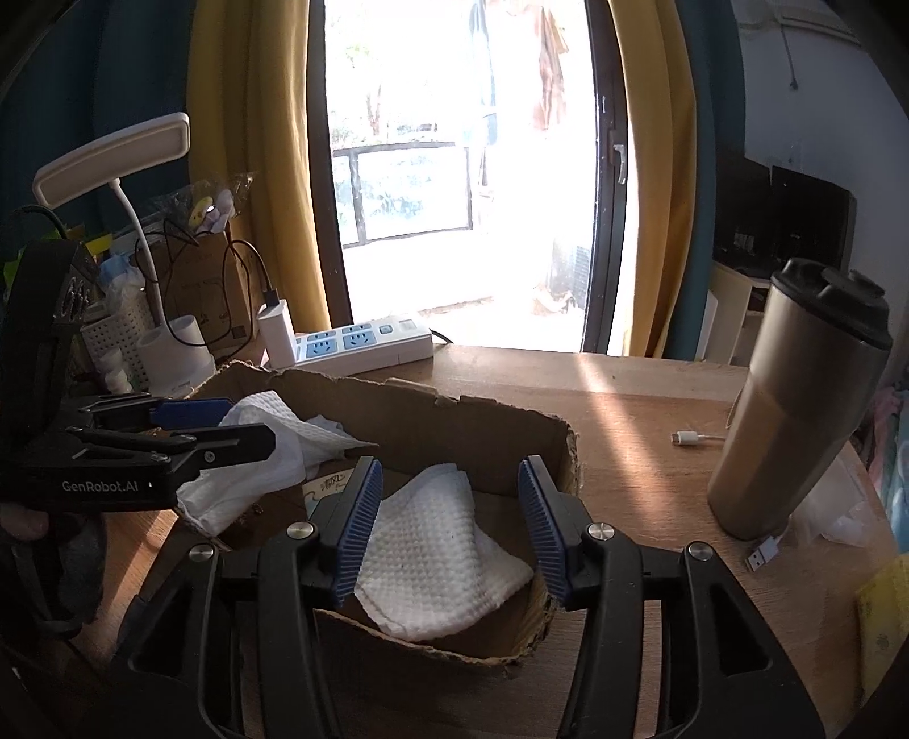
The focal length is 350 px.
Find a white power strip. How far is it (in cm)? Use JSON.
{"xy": [396, 340], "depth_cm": 36.1}
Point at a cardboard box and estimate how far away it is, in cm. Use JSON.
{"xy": [191, 283], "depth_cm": 36.1}
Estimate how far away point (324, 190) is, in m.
0.610
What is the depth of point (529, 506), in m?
0.103
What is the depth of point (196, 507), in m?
0.134
